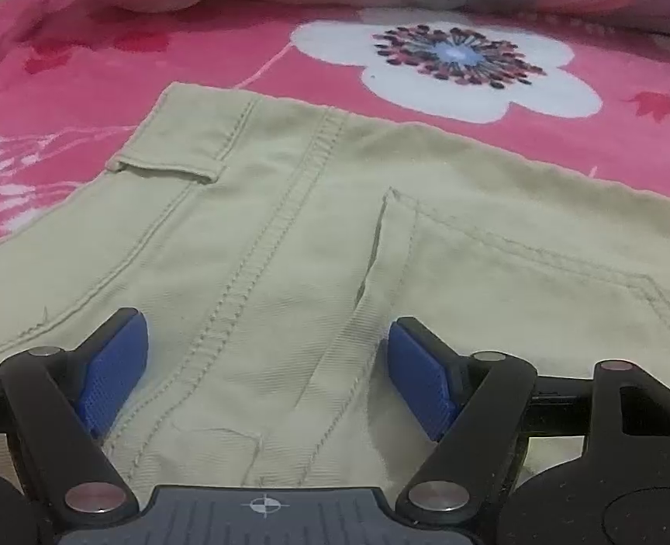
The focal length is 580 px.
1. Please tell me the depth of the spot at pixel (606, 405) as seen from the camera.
About 8.7 cm.
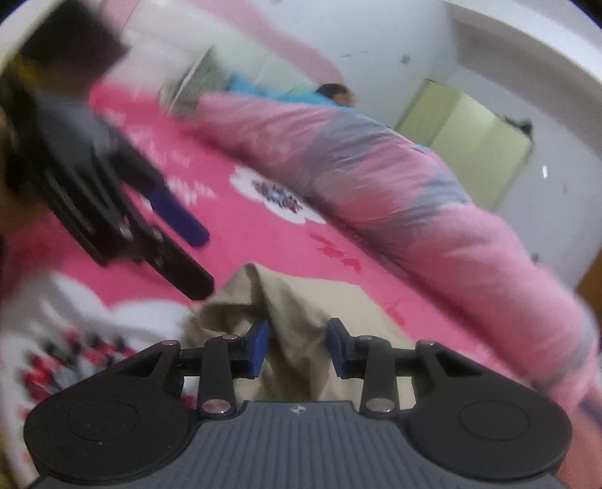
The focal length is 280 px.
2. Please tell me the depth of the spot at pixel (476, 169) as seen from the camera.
About 179.3 cm.
